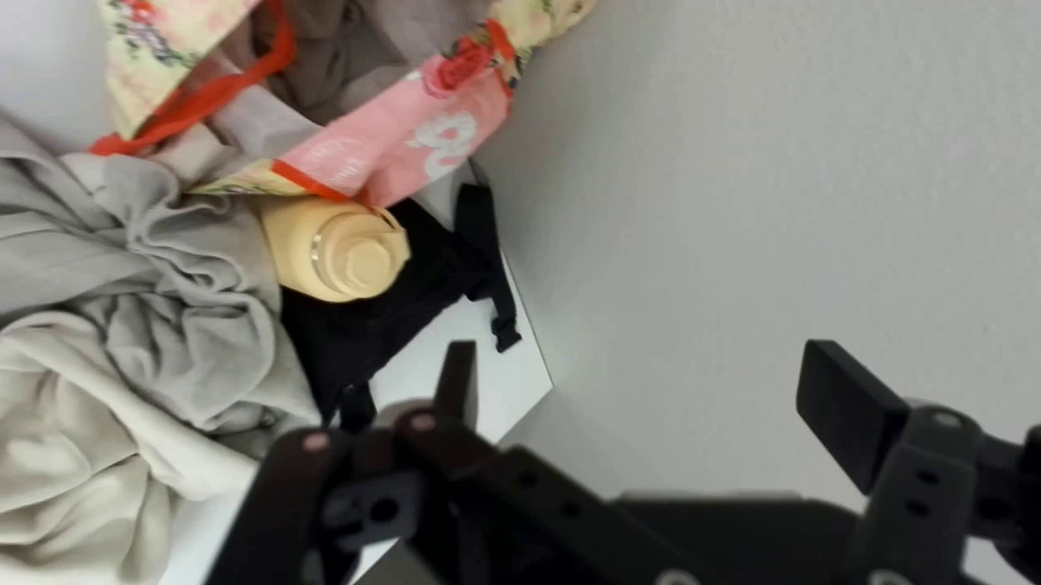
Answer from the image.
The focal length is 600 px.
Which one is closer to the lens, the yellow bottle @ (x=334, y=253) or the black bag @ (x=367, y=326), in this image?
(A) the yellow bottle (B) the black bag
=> A
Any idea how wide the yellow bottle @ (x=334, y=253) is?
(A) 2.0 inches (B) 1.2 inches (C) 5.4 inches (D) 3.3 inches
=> D
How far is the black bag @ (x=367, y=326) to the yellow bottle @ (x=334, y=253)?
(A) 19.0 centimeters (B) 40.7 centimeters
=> A
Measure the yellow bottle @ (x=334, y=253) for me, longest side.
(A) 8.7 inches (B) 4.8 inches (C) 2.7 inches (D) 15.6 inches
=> B
